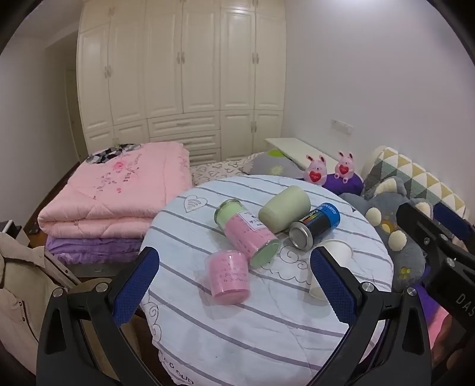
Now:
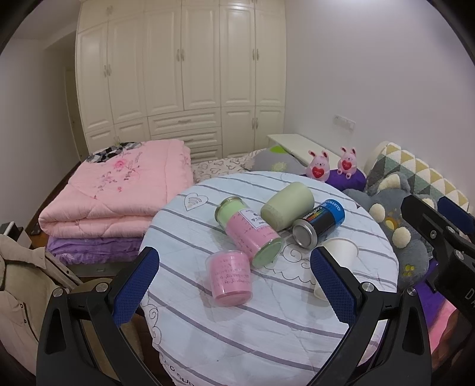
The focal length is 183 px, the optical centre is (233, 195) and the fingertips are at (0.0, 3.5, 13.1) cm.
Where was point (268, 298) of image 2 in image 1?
[265, 297]
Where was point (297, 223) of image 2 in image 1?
[294, 225]
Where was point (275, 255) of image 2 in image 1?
[272, 256]
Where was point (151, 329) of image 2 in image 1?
[151, 327]
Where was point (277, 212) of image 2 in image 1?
[274, 214]
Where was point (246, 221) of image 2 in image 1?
[244, 223]
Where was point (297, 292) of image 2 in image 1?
[293, 292]
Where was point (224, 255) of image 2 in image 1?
[223, 255]
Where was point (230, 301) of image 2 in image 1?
[228, 299]
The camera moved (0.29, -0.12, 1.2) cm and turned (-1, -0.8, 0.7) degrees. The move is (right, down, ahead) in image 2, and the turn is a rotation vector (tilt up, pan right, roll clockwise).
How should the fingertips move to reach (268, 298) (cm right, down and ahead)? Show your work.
Same point in image 1: (265, 297)
Lens distortion: too large to triangulate
Depth by eye ≈ 24.5 cm
Right of the camera ≈ 5.2 cm
Down from the camera ≈ 15.7 cm
Offset = (right, down, depth) - fingertips = (5.2, 15.7, 24.5) - (0.0, 3.5, 13.1) = (5.2, 12.2, 11.4) cm
Between the fingers? no
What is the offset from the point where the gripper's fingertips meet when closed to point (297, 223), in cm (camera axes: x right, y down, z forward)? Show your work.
Same point in image 1: (294, 225)
Lens distortion: small
With the camera's turn undone = (294, 225) rotated by (1, 0.8, -0.7) degrees = (297, 221)
Parallax in y = 221 - 223 = -2 px, too small to triangulate
Depth by eye ≈ 32.1 cm
Right of the camera ≈ 11.8 cm
Down from the camera ≈ 5.2 cm
Offset = (right, down, depth) - fingertips = (11.8, 5.2, 32.1) - (0.0, 3.5, 13.1) = (11.8, 1.7, 19.0) cm
Between the fingers? no
